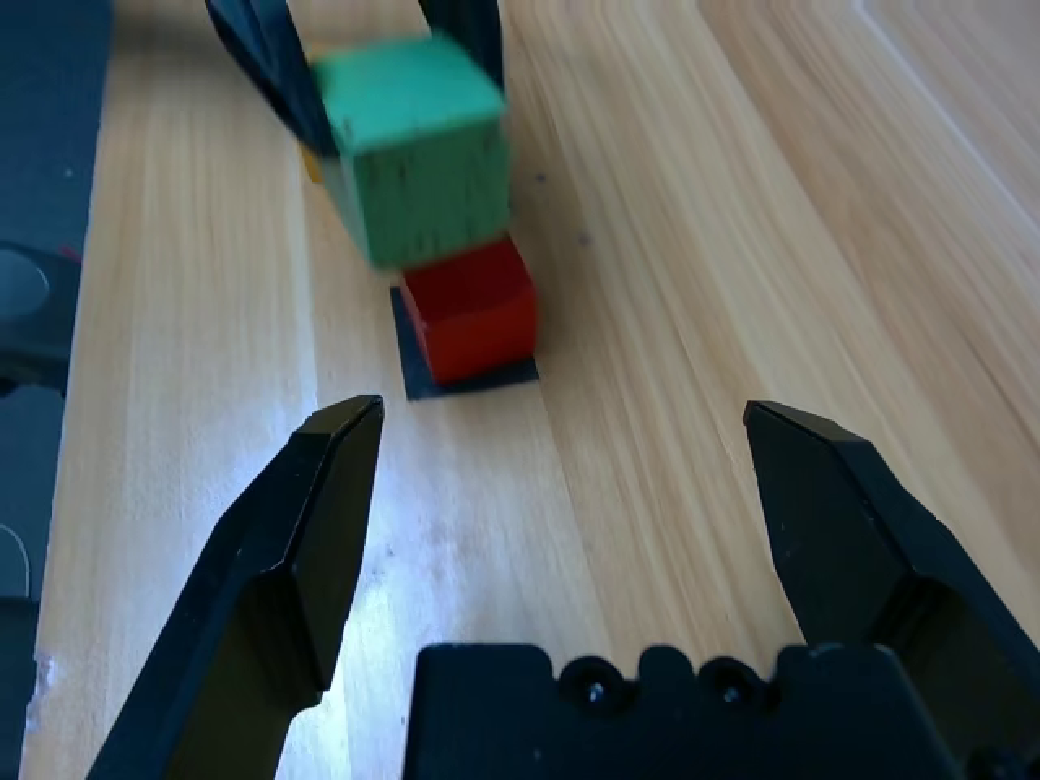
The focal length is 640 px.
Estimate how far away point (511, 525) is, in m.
0.21
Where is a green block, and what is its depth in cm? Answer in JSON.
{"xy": [416, 182], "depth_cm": 16.3}
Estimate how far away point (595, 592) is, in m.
0.20
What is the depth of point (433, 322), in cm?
21.1
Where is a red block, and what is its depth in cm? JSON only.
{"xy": [472, 304], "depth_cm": 21.5}
